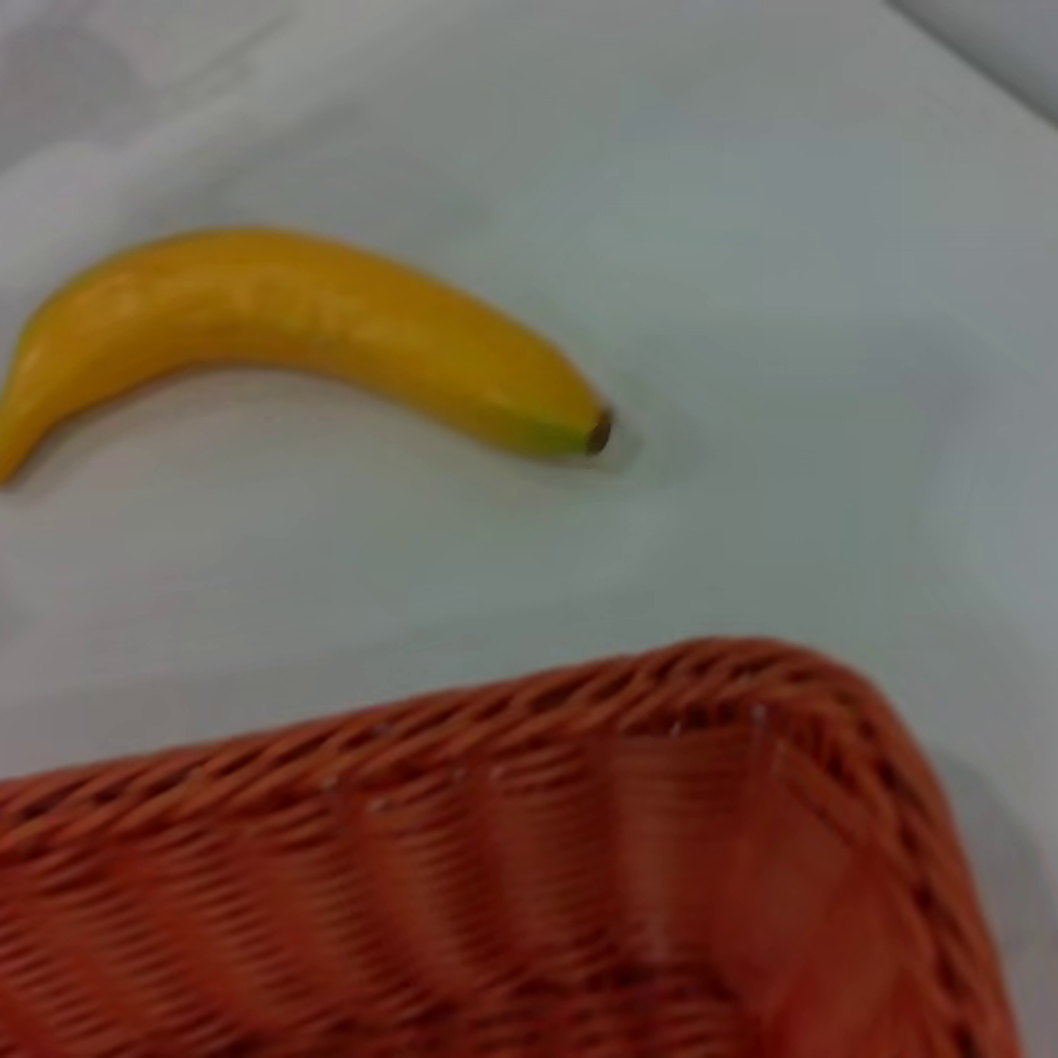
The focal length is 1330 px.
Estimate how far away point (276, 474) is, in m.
0.367
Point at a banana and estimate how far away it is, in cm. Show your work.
Location: (292, 331)
Endpoints: (11, 362), (542, 335)
Span in pixels = sqrt((542 - 11)**2 + (362 - 335)**2) = 532 px
Physical span ~ 13.8 cm
Depth = focal length * physical span / span in pixels = 1330 * 13.8 / 532 = 34.5 cm
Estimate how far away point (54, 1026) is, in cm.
27.4
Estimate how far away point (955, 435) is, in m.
0.357
